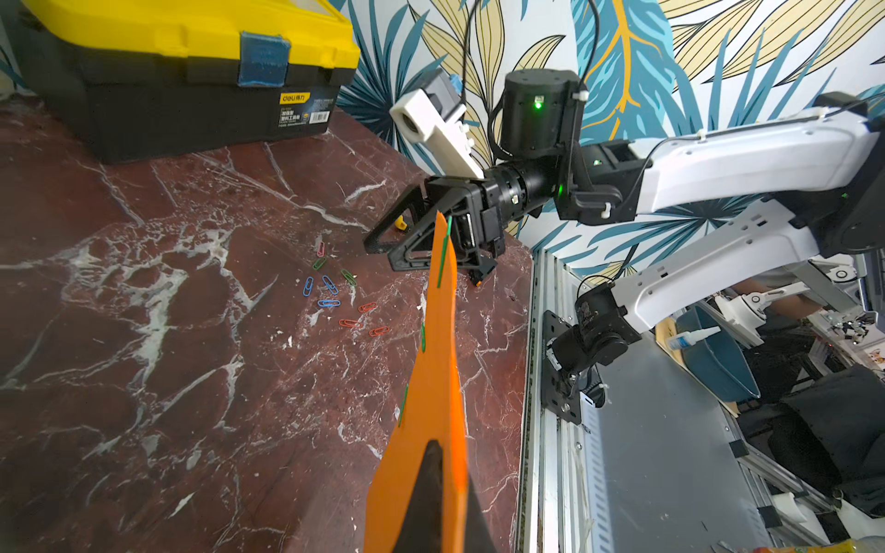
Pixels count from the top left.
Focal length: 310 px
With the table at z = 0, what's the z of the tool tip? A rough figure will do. 24 cm
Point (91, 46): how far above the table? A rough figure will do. 13 cm
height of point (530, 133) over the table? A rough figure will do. 27 cm
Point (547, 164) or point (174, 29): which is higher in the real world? Point (547, 164)
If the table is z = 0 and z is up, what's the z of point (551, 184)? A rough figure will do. 24 cm
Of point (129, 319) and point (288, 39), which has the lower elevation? Point (129, 319)
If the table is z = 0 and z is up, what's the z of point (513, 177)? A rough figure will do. 23 cm
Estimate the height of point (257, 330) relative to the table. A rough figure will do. 0 cm
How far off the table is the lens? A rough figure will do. 33 cm
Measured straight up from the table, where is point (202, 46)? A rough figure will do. 14 cm
